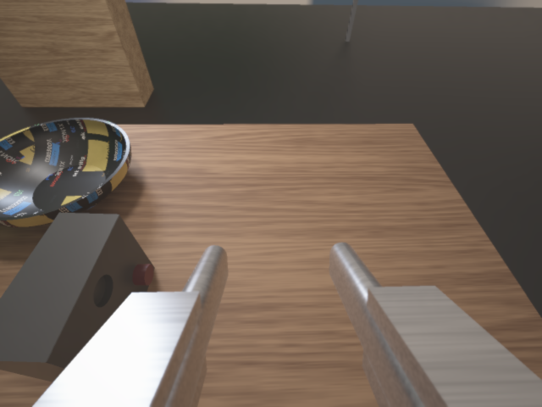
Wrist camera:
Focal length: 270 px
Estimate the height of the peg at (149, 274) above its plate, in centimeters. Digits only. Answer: 1.4
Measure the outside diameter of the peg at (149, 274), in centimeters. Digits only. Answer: 2.4
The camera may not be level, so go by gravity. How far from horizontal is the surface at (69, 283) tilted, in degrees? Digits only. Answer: 0
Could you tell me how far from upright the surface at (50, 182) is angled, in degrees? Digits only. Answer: 90
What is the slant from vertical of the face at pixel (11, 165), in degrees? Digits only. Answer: 46
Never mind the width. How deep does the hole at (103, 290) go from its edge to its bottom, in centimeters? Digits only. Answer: 0.7
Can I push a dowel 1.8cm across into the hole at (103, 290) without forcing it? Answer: Yes.
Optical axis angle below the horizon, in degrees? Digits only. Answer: 49
